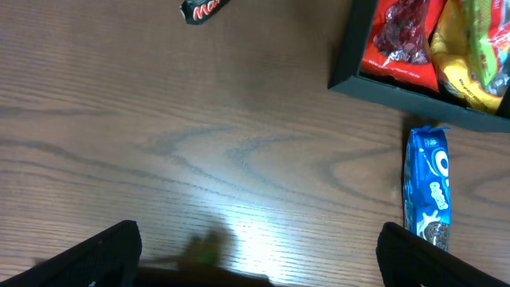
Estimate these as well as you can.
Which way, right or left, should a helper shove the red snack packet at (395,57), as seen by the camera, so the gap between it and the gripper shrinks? Left.
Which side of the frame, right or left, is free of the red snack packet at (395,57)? Left.
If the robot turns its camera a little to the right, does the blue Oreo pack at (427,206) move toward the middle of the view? Yes.
